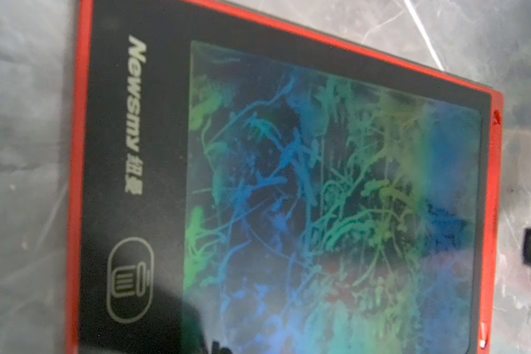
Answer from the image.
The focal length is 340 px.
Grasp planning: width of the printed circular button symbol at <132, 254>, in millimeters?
That'd be about 11 mm.

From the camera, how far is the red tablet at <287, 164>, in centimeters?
About 10.9 cm.

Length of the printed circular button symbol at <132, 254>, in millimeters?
around 20 mm

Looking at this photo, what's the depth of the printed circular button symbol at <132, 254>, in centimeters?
The camera is 8.5 cm from the printed circular button symbol at <132, 254>.

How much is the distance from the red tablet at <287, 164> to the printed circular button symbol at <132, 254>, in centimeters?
Close to 5.4 cm.

